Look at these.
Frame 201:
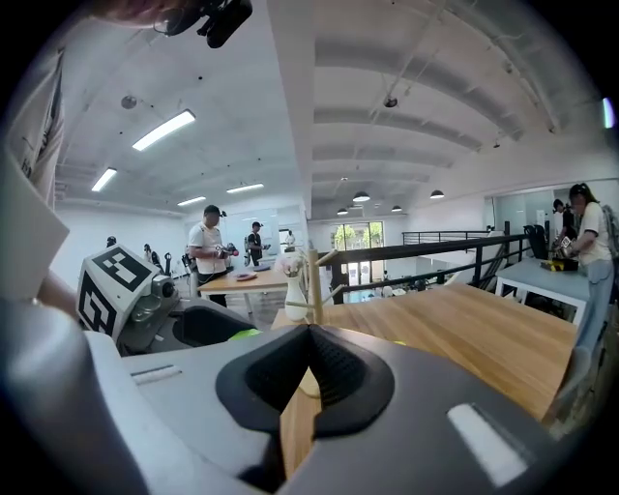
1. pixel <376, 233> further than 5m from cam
Yes.
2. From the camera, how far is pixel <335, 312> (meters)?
0.68m.
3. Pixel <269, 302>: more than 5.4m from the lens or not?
No.
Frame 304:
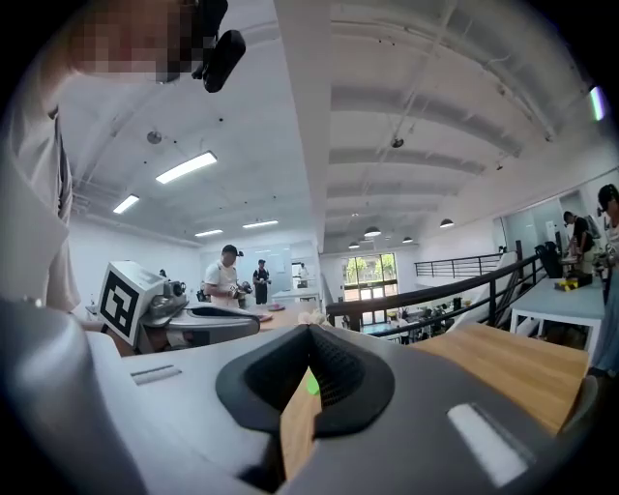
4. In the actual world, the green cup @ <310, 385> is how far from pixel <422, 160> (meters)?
4.90m.
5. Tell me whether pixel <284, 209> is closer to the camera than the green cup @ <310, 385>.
No.
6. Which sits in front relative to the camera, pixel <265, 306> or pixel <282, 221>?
Pixel <265, 306>.
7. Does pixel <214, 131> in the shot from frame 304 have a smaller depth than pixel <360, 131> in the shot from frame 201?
Yes.
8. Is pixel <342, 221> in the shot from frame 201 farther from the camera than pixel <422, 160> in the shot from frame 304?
Yes.
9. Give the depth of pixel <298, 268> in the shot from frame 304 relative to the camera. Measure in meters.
5.79m.
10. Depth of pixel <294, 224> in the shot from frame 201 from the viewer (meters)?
5.70m.
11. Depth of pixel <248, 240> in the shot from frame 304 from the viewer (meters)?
5.62m.
